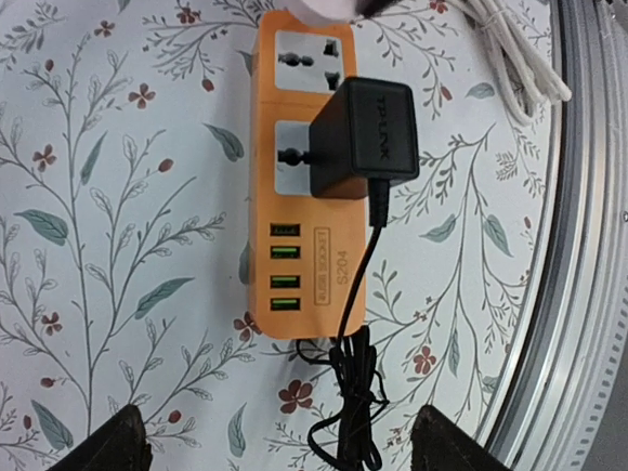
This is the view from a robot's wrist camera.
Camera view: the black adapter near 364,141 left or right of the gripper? right
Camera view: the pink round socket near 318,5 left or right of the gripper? right
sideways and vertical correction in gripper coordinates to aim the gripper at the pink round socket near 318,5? right 0.5in; up 4.5in
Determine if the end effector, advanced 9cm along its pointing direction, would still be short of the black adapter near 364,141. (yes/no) no
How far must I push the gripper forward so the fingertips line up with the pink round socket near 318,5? around 3.0in
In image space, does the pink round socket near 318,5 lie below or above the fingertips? above
